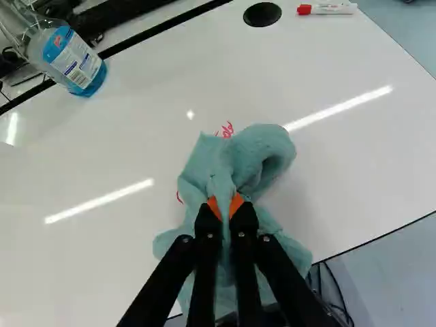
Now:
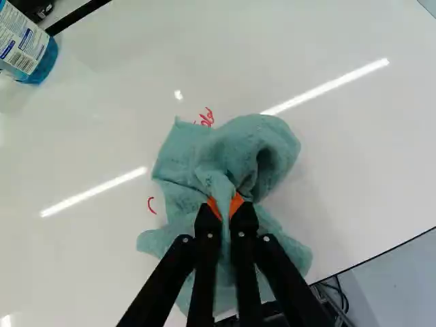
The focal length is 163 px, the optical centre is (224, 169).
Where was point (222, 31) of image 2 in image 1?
[243, 64]
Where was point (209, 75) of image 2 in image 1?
[232, 97]
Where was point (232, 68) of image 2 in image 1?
[251, 92]
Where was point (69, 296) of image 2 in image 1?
[98, 276]
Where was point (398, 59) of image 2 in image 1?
[391, 88]
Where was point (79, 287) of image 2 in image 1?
[108, 268]
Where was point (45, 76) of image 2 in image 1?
[94, 91]
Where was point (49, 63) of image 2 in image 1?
[99, 81]
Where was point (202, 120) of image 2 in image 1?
[224, 130]
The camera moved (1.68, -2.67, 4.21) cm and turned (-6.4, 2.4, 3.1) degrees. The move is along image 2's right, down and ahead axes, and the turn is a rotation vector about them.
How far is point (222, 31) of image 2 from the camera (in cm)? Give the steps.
Same point in image 1: (243, 64)
Lens distortion: small
Without the rotation = (243, 64) rotated by (6.4, -2.4, -3.1) degrees = (231, 36)
Shift in x = 231 - 222 = 9 px, too small to triangulate
Estimated depth ≈ 26.8 cm
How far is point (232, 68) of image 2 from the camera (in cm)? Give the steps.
Same point in image 1: (251, 92)
Lens distortion: small
Without the rotation = (251, 92) rotated by (6.4, -2.4, -3.1) degrees = (241, 68)
Shift in x = 241 - 232 = 9 px, too small to triangulate
Estimated depth ≈ 25.2 cm
